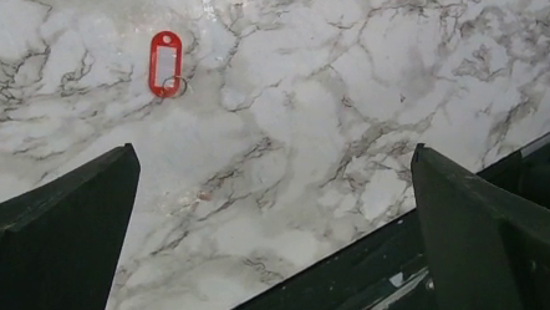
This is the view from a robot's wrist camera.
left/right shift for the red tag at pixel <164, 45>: Left 3.5 inches
